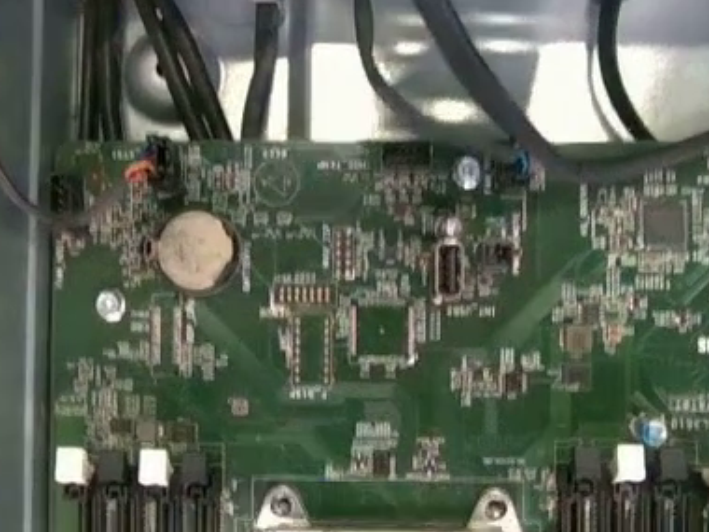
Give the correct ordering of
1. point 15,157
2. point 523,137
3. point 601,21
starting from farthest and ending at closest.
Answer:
1. point 601,21
2. point 15,157
3. point 523,137

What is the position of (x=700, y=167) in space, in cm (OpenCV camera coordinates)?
(9.1, -2.6, 19.7)

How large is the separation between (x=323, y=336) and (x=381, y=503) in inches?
1.81

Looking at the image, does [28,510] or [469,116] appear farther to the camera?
[469,116]

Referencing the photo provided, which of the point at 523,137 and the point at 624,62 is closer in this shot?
the point at 523,137

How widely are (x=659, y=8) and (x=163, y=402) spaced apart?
176 mm

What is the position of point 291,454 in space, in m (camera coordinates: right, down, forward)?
(-0.016, 0.049, 0.192)

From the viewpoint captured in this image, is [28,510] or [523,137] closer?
[523,137]

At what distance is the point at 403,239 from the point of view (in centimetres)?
19.7

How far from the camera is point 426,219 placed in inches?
7.75

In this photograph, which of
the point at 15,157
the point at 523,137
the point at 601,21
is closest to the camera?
the point at 523,137

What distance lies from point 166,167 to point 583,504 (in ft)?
0.45

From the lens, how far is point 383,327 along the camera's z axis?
194 millimetres

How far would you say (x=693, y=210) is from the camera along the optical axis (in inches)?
7.69

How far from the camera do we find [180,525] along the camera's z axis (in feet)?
0.62

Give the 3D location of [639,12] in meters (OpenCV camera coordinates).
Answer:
(0.081, -0.072, 0.214)

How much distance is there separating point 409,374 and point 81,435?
88mm

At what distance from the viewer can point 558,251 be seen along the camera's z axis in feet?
0.64

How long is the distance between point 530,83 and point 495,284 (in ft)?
0.20

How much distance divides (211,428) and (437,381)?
0.06 meters

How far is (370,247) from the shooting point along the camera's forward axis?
0.645 feet

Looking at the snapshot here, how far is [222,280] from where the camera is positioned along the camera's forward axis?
19.4cm

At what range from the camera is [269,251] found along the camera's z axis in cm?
19.7
